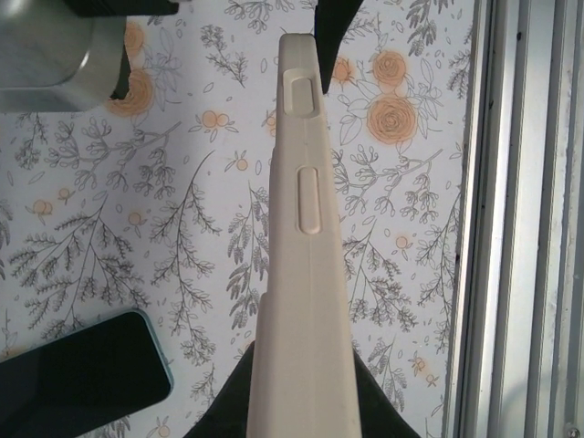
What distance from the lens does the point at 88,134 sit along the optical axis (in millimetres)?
293

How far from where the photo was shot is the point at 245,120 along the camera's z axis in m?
0.30

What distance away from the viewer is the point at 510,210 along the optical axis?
0.31 meters

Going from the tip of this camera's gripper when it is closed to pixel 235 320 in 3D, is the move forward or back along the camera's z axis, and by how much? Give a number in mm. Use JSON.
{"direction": "forward", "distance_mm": 201}

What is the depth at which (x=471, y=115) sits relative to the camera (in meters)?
0.31

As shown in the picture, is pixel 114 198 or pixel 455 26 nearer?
pixel 114 198

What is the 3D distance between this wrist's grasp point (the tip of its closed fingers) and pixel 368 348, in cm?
22.4

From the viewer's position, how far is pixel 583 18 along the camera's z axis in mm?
316

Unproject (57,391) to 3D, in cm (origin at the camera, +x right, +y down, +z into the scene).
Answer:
(-16.7, 12.2, 27.9)

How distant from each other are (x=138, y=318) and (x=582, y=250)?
0.35 meters

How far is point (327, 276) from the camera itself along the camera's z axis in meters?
0.06

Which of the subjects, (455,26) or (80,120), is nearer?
(80,120)

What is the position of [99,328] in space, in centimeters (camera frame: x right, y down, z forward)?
(-13.9, 7.9, 28.2)

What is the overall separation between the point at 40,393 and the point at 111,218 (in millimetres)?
133

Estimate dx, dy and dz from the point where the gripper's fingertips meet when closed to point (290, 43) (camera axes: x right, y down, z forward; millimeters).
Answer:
(-2, -88, 25)

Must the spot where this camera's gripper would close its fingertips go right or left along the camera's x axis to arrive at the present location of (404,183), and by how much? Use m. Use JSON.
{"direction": "right", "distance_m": 0.086}

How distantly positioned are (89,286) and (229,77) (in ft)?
0.62

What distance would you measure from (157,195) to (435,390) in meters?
0.26

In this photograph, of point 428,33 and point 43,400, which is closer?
point 43,400

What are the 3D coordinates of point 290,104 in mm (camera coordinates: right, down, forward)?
(0, -28, 97)

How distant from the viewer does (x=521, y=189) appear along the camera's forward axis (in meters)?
0.31

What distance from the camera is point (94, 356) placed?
0.28 meters

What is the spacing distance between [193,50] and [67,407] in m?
0.28

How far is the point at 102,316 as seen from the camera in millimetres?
290

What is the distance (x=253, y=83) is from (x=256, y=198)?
0.289ft
